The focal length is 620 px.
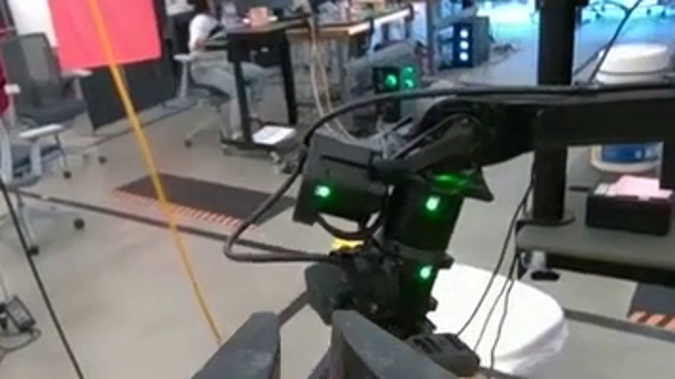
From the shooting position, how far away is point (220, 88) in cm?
485.9

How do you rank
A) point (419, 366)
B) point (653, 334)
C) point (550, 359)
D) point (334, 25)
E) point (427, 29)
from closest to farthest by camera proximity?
point (419, 366) < point (550, 359) < point (653, 334) < point (334, 25) < point (427, 29)

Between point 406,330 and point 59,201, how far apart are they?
4.09 metres

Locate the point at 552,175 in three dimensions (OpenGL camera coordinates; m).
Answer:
(0.336, 0.020, -1.029)

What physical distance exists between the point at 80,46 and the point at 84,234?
85.90 inches

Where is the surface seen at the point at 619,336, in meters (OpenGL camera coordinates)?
(1.062, -0.565, -2.452)

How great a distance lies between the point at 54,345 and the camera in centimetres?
254.3

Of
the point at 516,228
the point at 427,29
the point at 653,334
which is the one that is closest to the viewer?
the point at 516,228

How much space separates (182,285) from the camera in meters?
2.94

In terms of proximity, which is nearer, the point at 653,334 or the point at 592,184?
the point at 592,184

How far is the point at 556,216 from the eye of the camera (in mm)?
1074

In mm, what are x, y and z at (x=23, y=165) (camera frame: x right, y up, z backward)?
(-1799, 142, -3337)

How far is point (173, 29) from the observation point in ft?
18.03

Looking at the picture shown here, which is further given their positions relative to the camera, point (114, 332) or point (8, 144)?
point (8, 144)

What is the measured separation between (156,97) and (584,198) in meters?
5.01

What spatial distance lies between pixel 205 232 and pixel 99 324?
0.97m

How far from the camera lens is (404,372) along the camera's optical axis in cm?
7.8

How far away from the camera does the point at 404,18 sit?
203.11 inches

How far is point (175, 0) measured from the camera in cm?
549.5

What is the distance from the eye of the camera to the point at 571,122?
1.567 ft

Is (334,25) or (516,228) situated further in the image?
(334,25)

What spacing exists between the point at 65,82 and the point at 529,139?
5.20 metres

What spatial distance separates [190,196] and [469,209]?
1.77m
